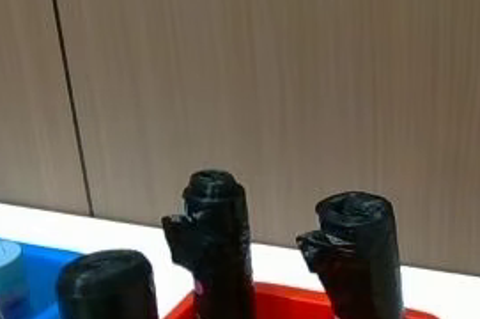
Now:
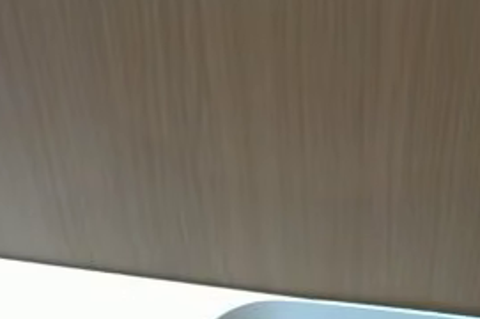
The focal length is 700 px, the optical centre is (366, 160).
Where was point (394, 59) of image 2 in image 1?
out of view
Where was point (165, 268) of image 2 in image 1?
[450, 263]
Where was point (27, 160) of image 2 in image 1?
[357, 175]
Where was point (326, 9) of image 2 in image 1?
out of view
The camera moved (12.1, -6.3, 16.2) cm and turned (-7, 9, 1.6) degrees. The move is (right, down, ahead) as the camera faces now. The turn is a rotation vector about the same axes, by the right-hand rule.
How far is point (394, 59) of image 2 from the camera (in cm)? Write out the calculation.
Same point in image 1: out of view, so can't triangulate
Depth ≈ 39.6 cm
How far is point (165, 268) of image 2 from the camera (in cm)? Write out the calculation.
Same point in image 1: (450, 263)
Lens distortion: small
With the camera's turn undone = (450, 263) rotated by (7, -9, -1.6) degrees = (341, 175)
Parallax in x = 341 − 165 = 176 px
Pixels from centre = 341 − 366 = -25 px
Depth = (focal length × move right − pixels from centre × move ahead) ÷ parallax = (700 × 12.1 − (-25) × 16.2) ÷ 176 = (8470 − (-405)) ÷ 176 = 8875 ÷ 176 = 50.4 cm
